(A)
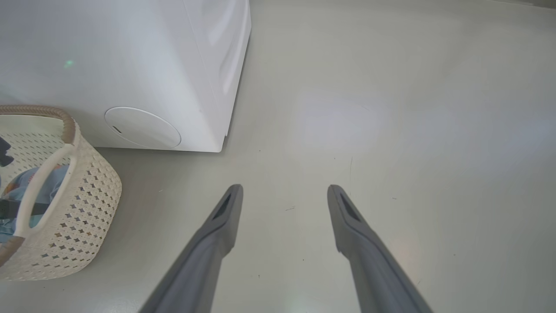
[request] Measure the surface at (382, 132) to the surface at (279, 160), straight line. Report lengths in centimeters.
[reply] 17.1
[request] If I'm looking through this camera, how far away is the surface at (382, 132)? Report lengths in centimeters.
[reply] 33.7
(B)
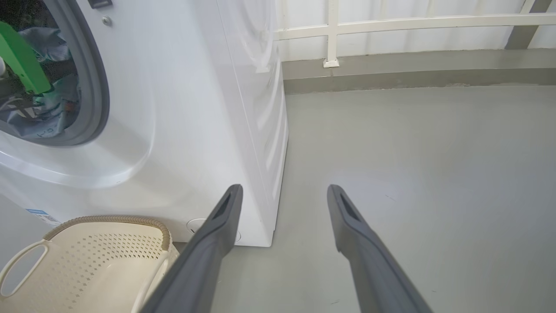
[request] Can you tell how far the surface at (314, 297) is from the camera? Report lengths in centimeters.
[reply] 33.3
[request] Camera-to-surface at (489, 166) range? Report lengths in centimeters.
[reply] 47.2
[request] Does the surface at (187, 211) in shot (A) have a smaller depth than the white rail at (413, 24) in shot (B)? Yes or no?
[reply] yes
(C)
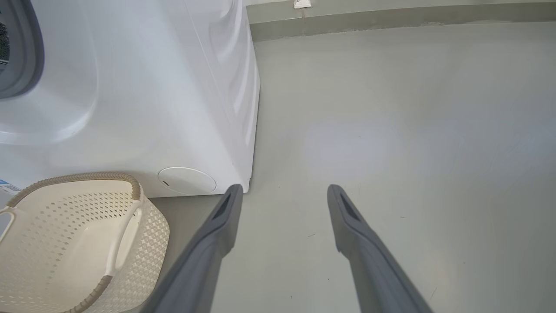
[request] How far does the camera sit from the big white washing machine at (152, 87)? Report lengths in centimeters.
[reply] 22.4
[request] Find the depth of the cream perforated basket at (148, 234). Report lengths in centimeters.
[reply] 31.8
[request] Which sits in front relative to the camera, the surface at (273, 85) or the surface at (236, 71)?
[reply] surface at (236, 71)
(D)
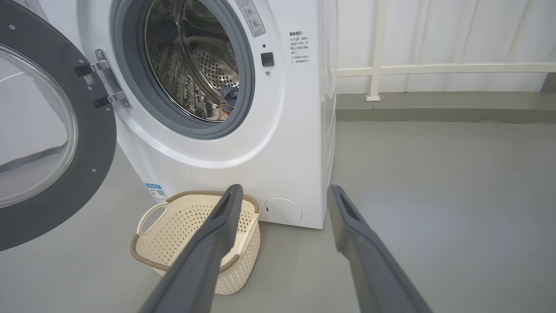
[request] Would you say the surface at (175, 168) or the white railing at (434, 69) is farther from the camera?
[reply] white railing at (434, 69)
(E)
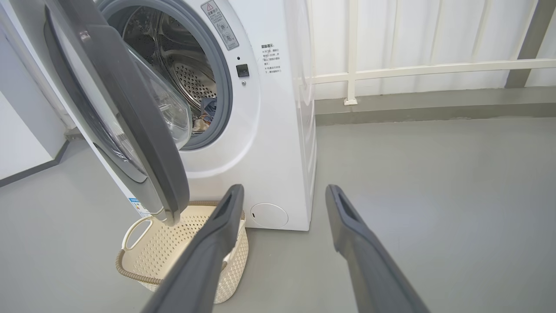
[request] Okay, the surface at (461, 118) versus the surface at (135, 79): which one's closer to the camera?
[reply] surface at (135, 79)
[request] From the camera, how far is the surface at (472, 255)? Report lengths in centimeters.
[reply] 42.3
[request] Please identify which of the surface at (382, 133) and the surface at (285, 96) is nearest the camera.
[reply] surface at (285, 96)
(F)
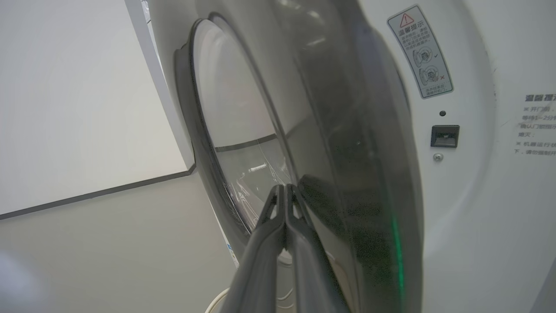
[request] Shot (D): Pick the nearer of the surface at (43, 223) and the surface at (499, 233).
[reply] surface at (43, 223)
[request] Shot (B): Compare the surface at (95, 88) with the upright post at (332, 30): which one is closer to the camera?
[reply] surface at (95, 88)
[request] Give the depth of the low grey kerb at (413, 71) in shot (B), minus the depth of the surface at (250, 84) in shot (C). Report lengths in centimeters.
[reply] 27.8
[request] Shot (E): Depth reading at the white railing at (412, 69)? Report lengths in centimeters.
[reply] 91.9
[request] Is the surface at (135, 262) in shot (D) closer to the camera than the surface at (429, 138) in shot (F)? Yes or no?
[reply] no
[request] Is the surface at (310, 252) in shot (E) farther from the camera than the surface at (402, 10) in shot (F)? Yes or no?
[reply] yes
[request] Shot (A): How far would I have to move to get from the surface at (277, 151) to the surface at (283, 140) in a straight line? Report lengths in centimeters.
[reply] 2.2
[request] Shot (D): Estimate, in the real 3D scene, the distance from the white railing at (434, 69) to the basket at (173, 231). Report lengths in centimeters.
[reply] 112.7
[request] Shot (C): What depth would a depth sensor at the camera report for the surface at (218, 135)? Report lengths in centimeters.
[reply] 28.3
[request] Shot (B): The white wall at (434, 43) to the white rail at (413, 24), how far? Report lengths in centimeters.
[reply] 19.2
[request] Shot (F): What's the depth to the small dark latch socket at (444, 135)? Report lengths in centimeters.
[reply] 16.6
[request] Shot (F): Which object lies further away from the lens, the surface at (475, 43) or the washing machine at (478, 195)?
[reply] washing machine at (478, 195)
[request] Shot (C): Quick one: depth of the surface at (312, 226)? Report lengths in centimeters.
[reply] 35.7
